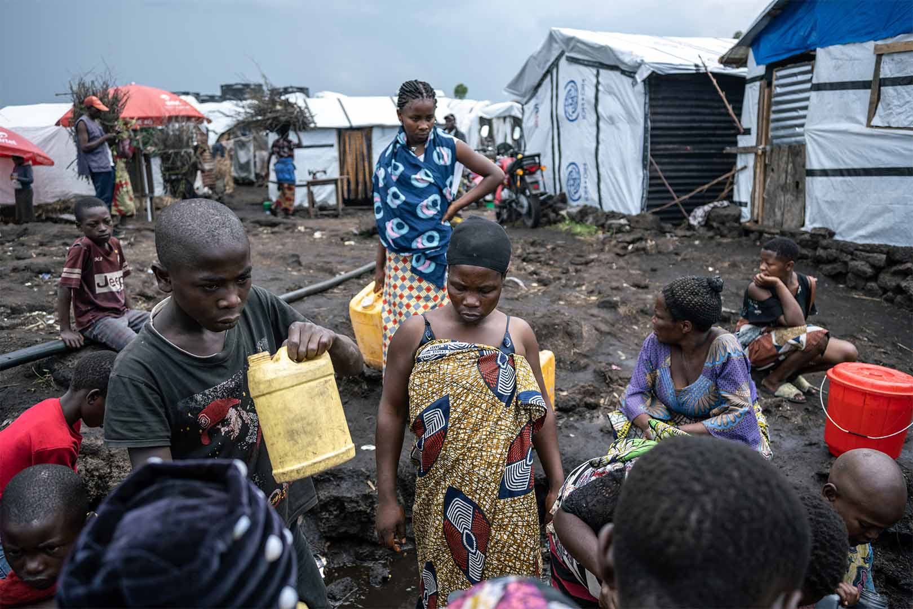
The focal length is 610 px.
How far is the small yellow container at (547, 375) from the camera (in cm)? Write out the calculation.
Edges: (548, 350), (554, 407)
Real size ≈ 29.4 cm
Size in the image = √((554 − 548)² + (407 − 350)²) = 57 px
Distance = focal length × real size ÷ size in the image = 610 × 29.4 ÷ 57 = 314.6 cm
